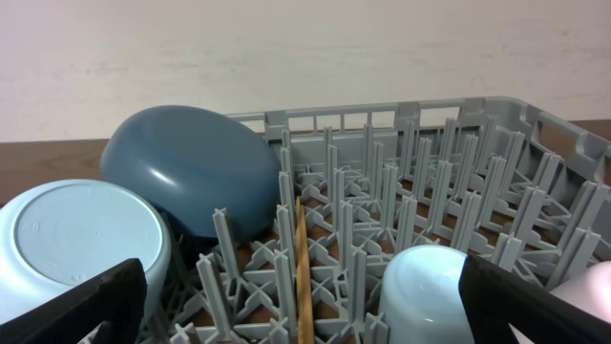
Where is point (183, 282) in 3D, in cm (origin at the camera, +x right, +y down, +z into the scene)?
(-11.2, 10.5, 29.0)

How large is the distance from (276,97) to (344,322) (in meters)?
0.56

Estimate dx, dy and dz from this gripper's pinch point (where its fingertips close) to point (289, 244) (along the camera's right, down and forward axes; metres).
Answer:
(-0.011, 0.030, 0.177)

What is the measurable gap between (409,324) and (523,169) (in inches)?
14.26

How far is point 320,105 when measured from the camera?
1.955 feet

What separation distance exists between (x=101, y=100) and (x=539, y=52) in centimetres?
82.0

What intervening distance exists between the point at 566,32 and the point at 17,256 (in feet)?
2.47

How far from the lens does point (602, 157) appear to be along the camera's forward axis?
1.011ft

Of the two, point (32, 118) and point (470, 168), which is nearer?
point (470, 168)

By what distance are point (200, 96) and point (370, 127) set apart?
1.123 ft

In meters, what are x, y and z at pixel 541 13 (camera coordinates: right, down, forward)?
(0.399, -0.261, 0.511)

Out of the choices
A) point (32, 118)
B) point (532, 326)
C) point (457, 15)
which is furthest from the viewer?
point (32, 118)

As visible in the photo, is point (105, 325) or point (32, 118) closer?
point (105, 325)

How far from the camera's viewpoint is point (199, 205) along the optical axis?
0.28m

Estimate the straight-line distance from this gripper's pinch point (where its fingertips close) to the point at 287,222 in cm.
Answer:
16.5

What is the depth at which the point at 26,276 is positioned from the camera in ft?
0.52

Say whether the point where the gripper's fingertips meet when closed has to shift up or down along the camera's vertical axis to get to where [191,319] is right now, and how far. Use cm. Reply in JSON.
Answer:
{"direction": "down", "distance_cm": 9.3}

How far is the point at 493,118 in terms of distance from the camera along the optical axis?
444 mm

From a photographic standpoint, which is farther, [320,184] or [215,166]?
[320,184]

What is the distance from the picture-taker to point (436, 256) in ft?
0.58

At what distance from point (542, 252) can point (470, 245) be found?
6.3cm

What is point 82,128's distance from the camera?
0.64 meters

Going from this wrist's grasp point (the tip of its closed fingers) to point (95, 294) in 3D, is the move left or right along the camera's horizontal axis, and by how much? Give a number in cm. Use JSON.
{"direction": "left", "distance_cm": 4.8}

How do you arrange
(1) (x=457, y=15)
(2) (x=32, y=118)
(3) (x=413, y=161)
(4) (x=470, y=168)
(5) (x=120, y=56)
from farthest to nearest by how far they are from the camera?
(2) (x=32, y=118)
(5) (x=120, y=56)
(1) (x=457, y=15)
(3) (x=413, y=161)
(4) (x=470, y=168)

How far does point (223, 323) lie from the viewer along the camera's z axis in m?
0.24

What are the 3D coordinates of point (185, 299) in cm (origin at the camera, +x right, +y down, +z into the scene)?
(-10.4, 11.5, 27.5)

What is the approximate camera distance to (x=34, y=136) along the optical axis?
653 millimetres
